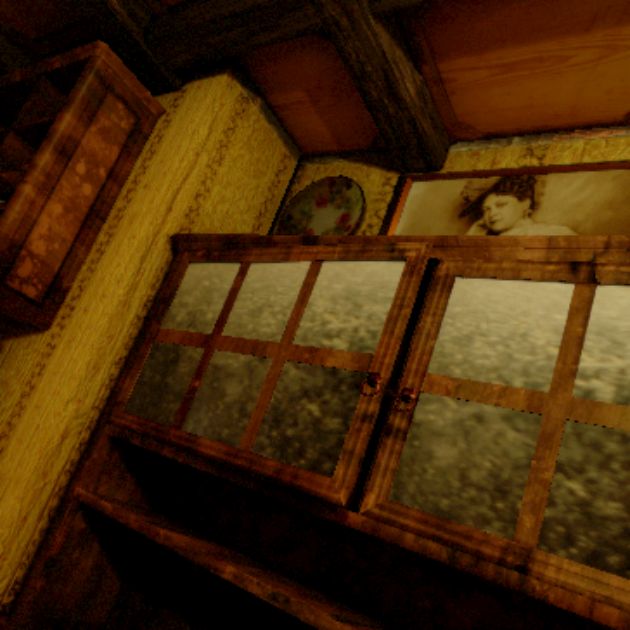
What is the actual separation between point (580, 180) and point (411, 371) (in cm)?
97

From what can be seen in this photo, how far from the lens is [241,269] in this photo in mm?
1596

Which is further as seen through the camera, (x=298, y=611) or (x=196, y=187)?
(x=196, y=187)

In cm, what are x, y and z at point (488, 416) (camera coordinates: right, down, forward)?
(33, 20, 111)

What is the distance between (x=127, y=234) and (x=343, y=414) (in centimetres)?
105

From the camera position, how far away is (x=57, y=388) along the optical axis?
160cm

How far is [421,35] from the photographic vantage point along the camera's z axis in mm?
1740

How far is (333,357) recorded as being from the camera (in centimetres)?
126

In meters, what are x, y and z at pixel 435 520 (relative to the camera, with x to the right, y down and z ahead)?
(0.22, 0.39, 1.05)

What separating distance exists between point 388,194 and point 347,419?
1191 mm

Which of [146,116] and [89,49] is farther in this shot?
[146,116]

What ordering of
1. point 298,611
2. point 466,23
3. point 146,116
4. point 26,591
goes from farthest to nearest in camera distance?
point 146,116, point 466,23, point 26,591, point 298,611

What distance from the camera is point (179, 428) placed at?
1416 millimetres

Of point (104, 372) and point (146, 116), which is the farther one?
point (146, 116)

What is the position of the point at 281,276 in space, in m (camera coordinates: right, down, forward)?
(-0.10, -0.10, 1.49)

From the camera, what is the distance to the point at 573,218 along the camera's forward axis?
5.70 feet

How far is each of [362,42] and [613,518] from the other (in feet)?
4.51

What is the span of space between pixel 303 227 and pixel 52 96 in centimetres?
110

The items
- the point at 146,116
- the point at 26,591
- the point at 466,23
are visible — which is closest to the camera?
the point at 26,591

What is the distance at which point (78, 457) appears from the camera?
1615mm

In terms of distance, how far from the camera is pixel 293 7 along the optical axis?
1641 mm

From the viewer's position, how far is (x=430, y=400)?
3.86ft

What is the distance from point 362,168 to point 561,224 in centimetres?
81
